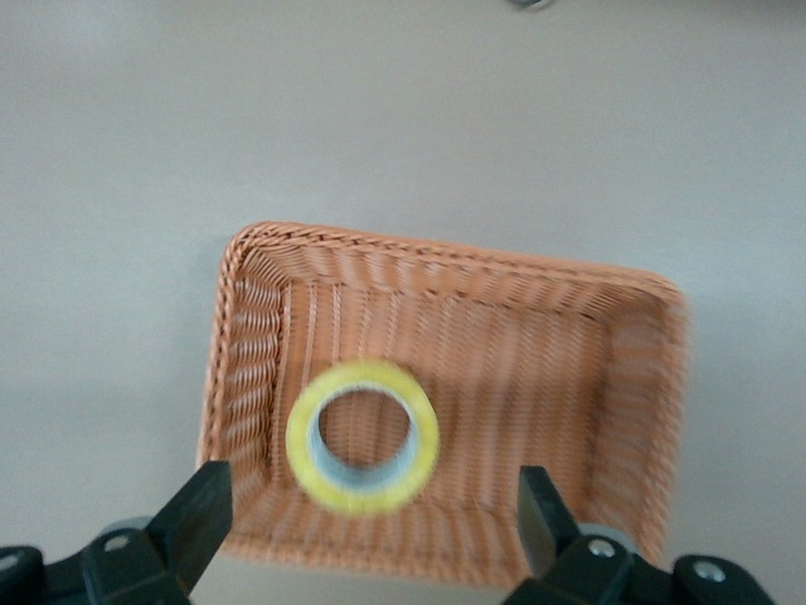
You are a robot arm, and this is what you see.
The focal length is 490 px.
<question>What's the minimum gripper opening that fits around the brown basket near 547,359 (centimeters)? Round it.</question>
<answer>About 24 cm.</answer>
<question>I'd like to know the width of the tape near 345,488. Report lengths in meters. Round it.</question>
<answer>Just about 0.11 m.</answer>
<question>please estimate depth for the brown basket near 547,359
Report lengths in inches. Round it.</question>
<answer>That's 16 in.</answer>
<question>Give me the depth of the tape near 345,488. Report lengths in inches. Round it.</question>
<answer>It's roughly 14 in from the lens.</answer>
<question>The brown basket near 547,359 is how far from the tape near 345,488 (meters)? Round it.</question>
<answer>About 0.20 m apart.</answer>
